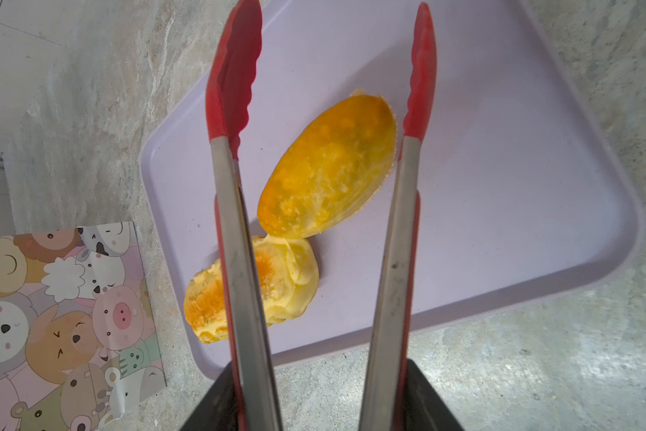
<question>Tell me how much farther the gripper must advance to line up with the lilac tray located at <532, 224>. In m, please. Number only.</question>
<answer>0.085</answer>
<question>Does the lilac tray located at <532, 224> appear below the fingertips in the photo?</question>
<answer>no</answer>
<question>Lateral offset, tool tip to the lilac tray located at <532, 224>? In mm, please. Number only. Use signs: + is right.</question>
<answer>125</answer>
